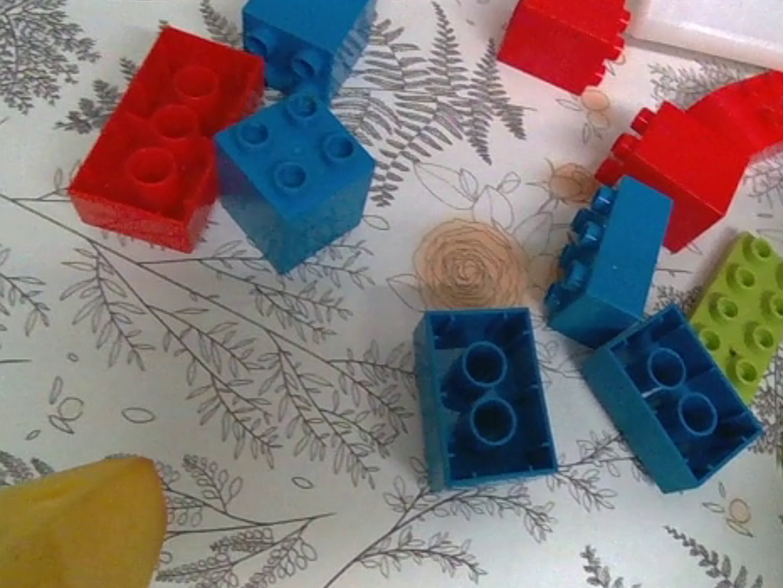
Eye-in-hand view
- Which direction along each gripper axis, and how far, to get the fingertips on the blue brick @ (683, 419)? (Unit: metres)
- Right: 0.060 m, down: 0.060 m and forward: 0.083 m
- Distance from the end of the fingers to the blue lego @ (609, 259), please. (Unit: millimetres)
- 118 mm
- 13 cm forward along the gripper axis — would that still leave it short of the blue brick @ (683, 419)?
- No
